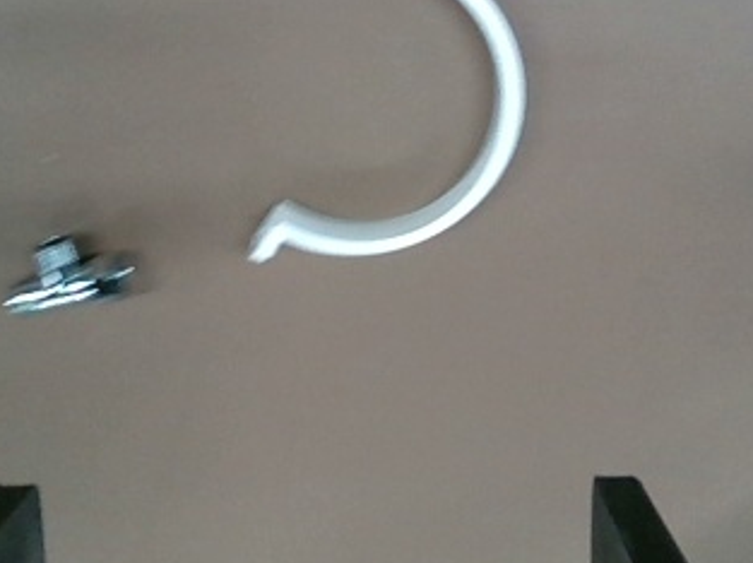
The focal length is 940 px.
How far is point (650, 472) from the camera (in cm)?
54.5
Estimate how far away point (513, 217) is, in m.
0.496
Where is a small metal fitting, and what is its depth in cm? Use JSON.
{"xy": [70, 273], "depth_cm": 48.4}
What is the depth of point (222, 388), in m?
0.518
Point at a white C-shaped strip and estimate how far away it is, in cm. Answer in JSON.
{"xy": [294, 224], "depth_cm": 48.1}
